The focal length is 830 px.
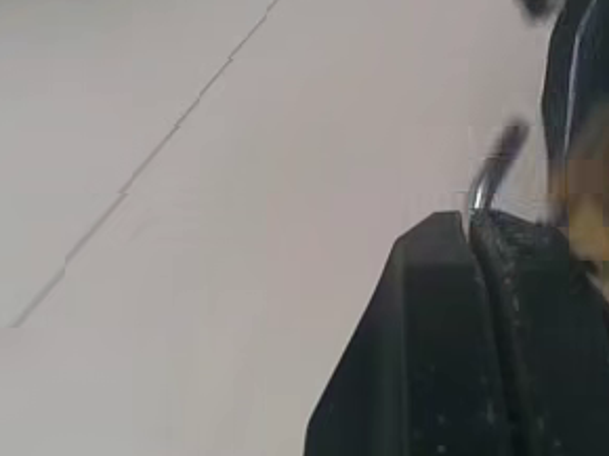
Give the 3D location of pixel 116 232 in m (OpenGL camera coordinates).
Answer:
(-0.077, -0.001, -0.358)

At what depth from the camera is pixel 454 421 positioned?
0.202 ft

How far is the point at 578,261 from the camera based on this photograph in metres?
0.078

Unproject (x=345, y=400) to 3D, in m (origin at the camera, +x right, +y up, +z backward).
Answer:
(0.003, -0.014, -0.068)

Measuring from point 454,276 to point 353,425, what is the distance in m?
0.018

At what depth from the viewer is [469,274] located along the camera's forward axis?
76 millimetres

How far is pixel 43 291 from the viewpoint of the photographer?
13.49 inches

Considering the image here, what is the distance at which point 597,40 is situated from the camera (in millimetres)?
137

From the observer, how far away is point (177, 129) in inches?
16.05

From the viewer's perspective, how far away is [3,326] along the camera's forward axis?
33.3 centimetres

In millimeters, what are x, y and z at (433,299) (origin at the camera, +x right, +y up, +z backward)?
(11, -6, -73)

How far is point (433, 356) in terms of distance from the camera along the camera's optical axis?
66 mm

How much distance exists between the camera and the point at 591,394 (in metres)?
0.062
